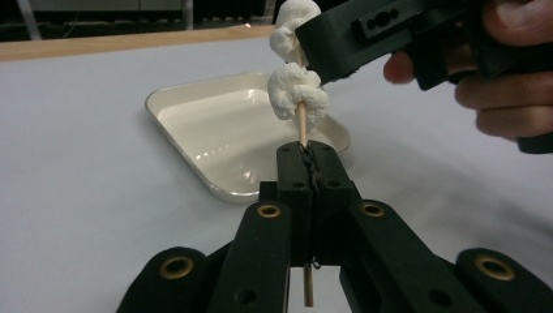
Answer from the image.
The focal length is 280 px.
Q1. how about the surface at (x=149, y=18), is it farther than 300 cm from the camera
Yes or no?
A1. no

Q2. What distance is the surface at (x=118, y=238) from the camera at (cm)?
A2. about 17 cm

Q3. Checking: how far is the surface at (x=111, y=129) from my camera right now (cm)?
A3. about 24 cm

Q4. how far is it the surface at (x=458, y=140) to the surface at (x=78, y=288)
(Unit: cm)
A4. about 39 cm

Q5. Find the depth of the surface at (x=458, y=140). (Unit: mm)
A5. about 341 mm

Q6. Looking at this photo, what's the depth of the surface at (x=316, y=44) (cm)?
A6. about 10 cm

